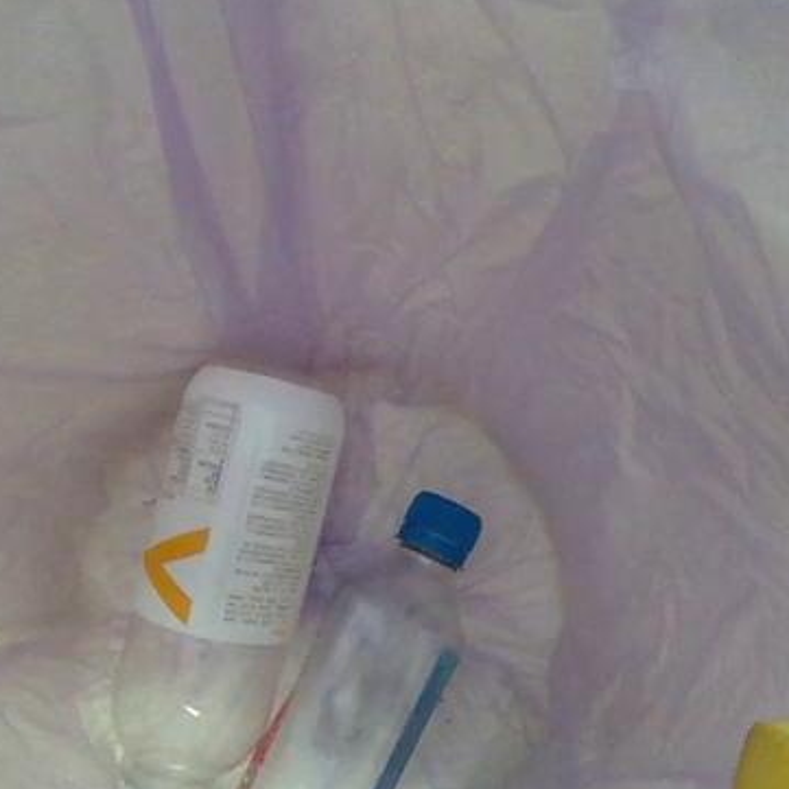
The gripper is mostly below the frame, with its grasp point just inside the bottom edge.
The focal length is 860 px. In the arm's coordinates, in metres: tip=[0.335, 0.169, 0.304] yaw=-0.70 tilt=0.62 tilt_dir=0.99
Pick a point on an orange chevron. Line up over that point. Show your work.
Orange chevron: at (167, 567)
Going straight down, the gripper lands at: (397, 645)
Gap right in the image ≈ -0.085 m
Gap up in the image ≈ 0.032 m
Image right, in the arm's axes = (cos(yaw), sin(yaw)) = (cos(-0.70), sin(-0.70)) = (0.765, -0.644)
Image up, in the arm's axes = (-sin(yaw), cos(yaw)) = (0.644, 0.765)
Move = gap right × image right + gap up × image up = -0.085 × (0.765, -0.644) + 0.032 × (0.644, 0.765) = (-0.044, 0.079) m
Target = tip + move = (0.335, 0.169) + (-0.044, 0.079) = (0.291, 0.248) m
Distance to move = √((-0.044)² + 0.079²) = 0.090 m
Lined up already (within 0.02 m)? 0.090 ≥ 0.02, so no
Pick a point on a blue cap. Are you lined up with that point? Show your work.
Blue cap: at (442, 530)
Going straight down, the gripper lands at: (397, 645)
Gap right in the image ≈ 0.019 m
Gap up in the image ≈ 0.045 m
Image right, in the arm's axes = (cos(yaw), sin(yaw)) = (cos(-0.70), sin(-0.70)) = (0.765, -0.644)
Image up, in the arm's axes = (-sin(yaw), cos(yaw)) = (0.644, 0.765)
Move = gap right × image right + gap up × image up = 0.019 × (0.765, -0.644) + 0.045 × (0.644, 0.765) = (0.044, 0.022) m
Target = tip + move = (0.335, 0.169) + (0.044, 0.022) = (0.379, 0.191) m
Distance to move = √(0.044² + 0.022²) = 0.049 m
Lined up (within 0.02 m)? 0.049 ≥ 0.02, so no
